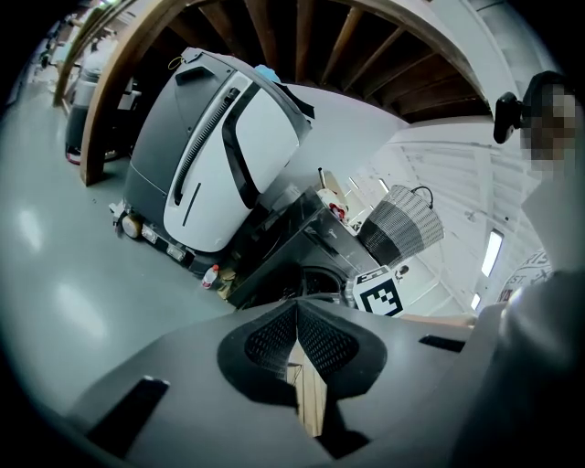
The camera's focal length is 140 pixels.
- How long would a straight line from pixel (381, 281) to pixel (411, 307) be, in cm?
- 617.4 cm
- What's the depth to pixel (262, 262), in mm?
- 645 mm
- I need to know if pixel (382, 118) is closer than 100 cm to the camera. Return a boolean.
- false
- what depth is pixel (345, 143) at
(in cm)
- 154.5 cm
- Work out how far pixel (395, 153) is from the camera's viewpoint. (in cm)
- 220.4 cm
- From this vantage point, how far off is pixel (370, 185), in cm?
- 394.4 cm
